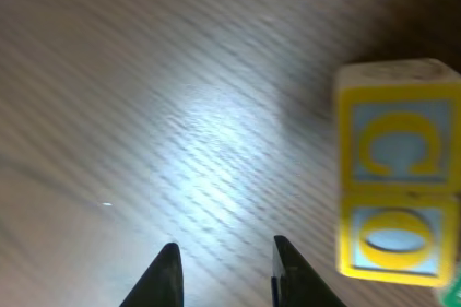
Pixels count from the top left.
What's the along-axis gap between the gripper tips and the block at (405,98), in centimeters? 1.0 cm
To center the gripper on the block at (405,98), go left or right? right
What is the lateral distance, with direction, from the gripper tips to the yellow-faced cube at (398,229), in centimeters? right by 4.9 cm
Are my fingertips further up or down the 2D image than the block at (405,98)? down
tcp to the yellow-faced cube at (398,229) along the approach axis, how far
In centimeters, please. 0.5 cm
